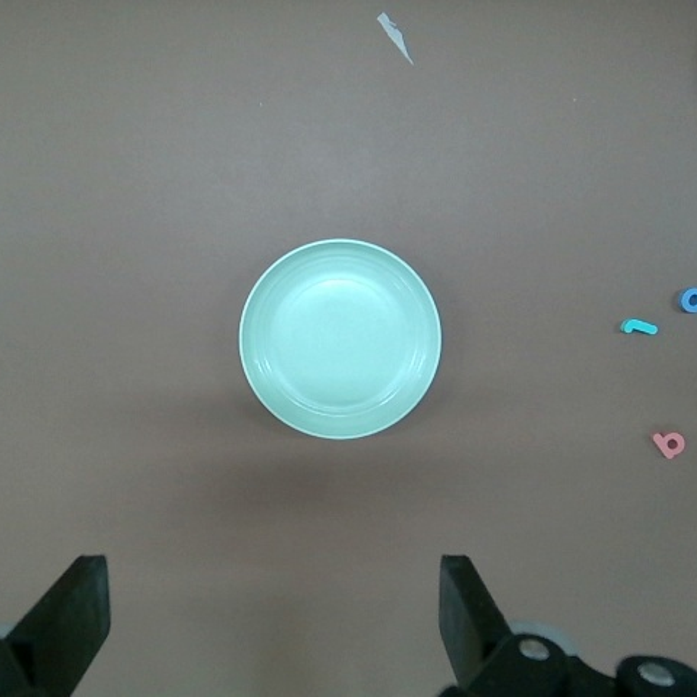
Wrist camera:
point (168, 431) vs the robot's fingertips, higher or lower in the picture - Higher
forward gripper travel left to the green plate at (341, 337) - 41.2 cm
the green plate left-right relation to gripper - Right
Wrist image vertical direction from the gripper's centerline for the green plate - Up
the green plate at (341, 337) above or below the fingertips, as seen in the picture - Above
